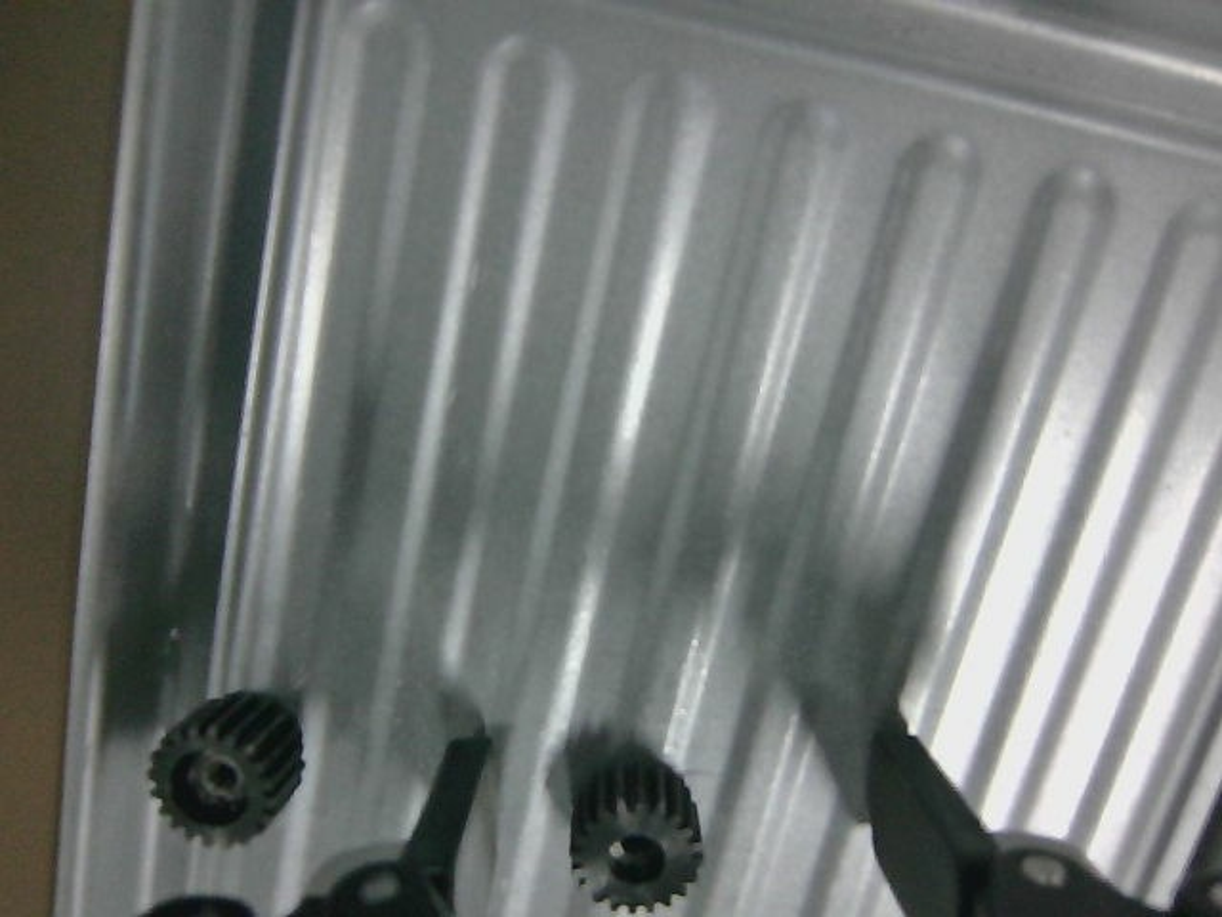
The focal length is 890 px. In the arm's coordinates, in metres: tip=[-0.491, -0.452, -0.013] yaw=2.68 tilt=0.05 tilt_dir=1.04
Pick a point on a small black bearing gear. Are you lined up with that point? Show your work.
Small black bearing gear: pixel (226, 765)
Going straight down, the gripper lands at: (680, 778)
Offset right in the image ≈ -0.073 m
Offset up in the image ≈ 0.014 m
Image right, in the arm's axes = (cos(yaw), sin(yaw)) = (cos(2.68), sin(2.68)) = (-0.895, 0.445)
Image up, in the arm's axes = (-sin(yaw), cos(yaw)) = (-0.445, -0.895)
Move = offset right × image right + offset up × image up = -0.073 × (-0.895, 0.445) + 0.014 × (-0.445, -0.895) = (0.059, -0.045) m
Goal = tip + move = (-0.491, -0.452) + (0.059, -0.045) = (-0.432, -0.497) m
Length of the move = √(0.059² + (-0.045)²) = 0.074 m
Lined up (within 0.02 m)? 0.074 ≥ 0.02, so no
